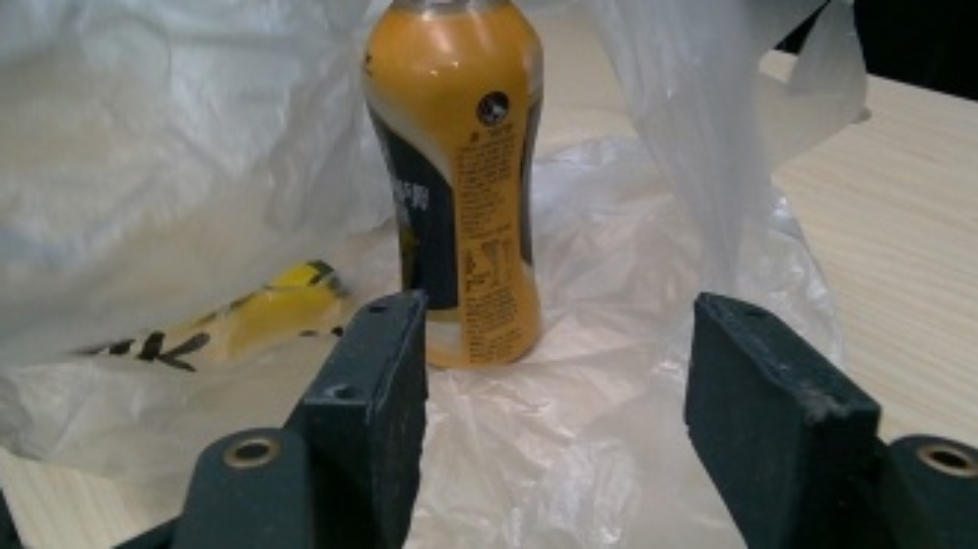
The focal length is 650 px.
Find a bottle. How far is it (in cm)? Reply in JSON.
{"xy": [456, 57], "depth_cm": 18.0}
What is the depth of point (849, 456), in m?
0.069
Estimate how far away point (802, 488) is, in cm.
7.1
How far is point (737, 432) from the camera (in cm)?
8.5
